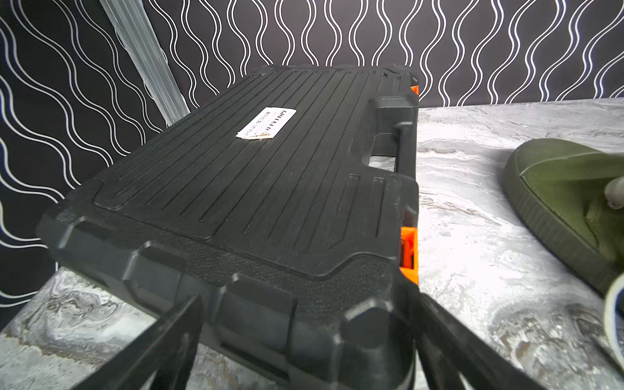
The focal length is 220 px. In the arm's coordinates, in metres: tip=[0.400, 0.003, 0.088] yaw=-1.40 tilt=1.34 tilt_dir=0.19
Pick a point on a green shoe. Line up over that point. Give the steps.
Green shoe: pixel (560, 174)
Going straight down, the gripper lands at: (308, 312)
Error right in the picture ≈ 0.224 m
Error up in the picture ≈ 0.116 m
Picture right, in the arm's axes = (cos(yaw), sin(yaw)) = (cos(-1.40), sin(-1.40)) = (0.170, -0.985)
Picture up, in the arm's axes = (-sin(yaw), cos(yaw)) = (0.985, 0.170)
Move = error right * picture right + error up * picture up = 0.224 * (0.170, -0.985) + 0.116 * (0.985, 0.170) = (0.152, -0.201) m
Goal = tip + move = (0.400, 0.003) + (0.152, -0.201) = (0.552, -0.198) m
Distance to move = sqrt(0.152^2 + (-0.201)^2) = 0.252 m
Lined up before the move (within 0.02 m)? 0.252 >= 0.02, so no
